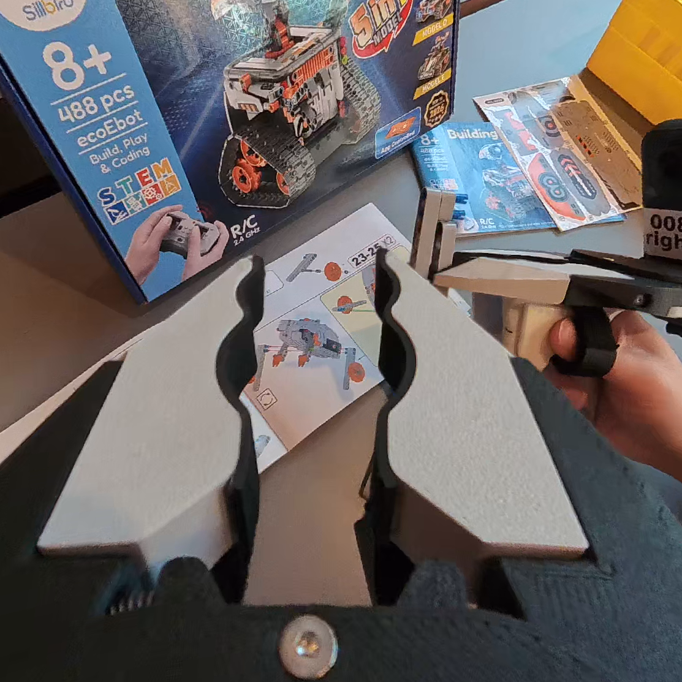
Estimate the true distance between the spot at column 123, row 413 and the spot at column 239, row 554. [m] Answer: ~0.253 m
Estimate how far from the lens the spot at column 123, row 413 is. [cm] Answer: ~8.2 cm
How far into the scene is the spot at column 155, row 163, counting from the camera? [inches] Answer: ~11.1 in
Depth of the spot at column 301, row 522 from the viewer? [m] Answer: ~0.328 m
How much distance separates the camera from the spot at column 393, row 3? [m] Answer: ~0.326 m
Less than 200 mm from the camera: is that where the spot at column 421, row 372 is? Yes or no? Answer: yes
